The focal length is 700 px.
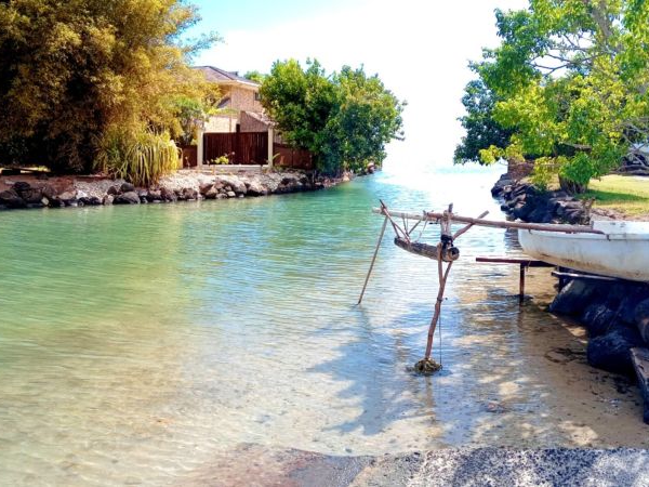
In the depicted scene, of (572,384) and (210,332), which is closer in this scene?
(572,384)

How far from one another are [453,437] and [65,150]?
27.0 meters

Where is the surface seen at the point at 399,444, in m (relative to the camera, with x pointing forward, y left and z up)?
(5.73, -0.62, -1.65)

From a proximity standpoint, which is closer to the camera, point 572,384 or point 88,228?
point 572,384

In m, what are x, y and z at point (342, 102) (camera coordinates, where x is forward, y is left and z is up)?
(42.07, -1.07, 8.50)

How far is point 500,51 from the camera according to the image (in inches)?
449

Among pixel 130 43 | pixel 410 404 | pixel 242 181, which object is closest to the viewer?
pixel 410 404

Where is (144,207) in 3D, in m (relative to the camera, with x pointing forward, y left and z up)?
(27.55, 7.11, 1.43)

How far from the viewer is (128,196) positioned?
2872 centimetres

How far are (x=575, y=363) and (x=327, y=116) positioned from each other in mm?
36645

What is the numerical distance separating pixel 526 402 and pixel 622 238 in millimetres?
2530

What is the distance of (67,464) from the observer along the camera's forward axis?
208 inches

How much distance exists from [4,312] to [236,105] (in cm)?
4158

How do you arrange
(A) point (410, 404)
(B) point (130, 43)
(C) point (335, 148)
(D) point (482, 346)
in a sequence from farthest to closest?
(C) point (335, 148)
(B) point (130, 43)
(D) point (482, 346)
(A) point (410, 404)

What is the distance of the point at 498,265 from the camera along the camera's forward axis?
49.3 ft

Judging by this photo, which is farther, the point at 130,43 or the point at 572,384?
the point at 130,43

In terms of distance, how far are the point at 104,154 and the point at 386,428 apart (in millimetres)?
26355

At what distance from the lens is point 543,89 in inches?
460

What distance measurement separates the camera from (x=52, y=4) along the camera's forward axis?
2573 centimetres

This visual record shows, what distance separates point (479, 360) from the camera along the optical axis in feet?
26.5

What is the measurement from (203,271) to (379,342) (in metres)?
5.87

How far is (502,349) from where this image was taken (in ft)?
28.2

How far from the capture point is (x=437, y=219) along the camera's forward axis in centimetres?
923
